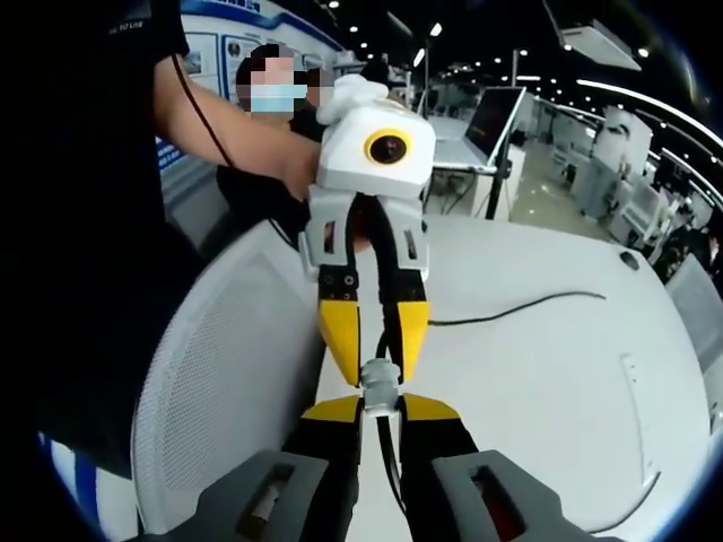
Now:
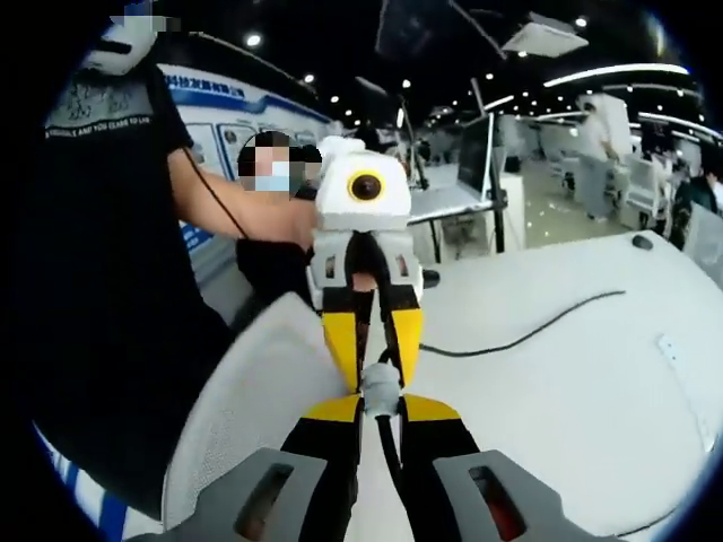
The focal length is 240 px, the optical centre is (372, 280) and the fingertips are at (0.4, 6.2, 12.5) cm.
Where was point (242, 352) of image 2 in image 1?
[211, 286]
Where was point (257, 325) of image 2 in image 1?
[229, 254]
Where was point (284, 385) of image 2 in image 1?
[253, 323]
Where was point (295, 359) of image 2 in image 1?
[268, 293]
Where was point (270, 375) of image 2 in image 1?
[239, 311]
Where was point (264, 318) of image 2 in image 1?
[239, 246]
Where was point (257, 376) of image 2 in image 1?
[226, 310]
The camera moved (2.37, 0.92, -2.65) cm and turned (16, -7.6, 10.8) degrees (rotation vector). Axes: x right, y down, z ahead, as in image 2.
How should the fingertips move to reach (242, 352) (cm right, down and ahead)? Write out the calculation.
Same point in image 1: (211, 286)
Lens distortion: too large to triangulate
Depth ≈ 27.6 cm
Right of the camera ≈ -17.4 cm
Down from the camera ≈ 9.6 cm
Offset = (right, down, depth) − fingertips = (-17.4, 9.6, 27.6) − (0.4, 6.2, 12.5) = (-17.8, 3.4, 15.1) cm
If I closed now, would that point be between the fingertips? no
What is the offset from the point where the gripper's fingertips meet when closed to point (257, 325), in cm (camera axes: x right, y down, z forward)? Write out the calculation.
Same point in image 1: (229, 254)
Lens distortion: too large to triangulate
Depth ≈ 31.0 cm
Right of the camera ≈ -16.5 cm
Down from the camera ≈ 6.4 cm
Offset = (right, down, depth) − fingertips = (-16.5, 6.4, 31.0) − (0.4, 6.2, 12.5) = (-16.9, 0.2, 18.5) cm
If I closed now, would that point be between the fingertips? no
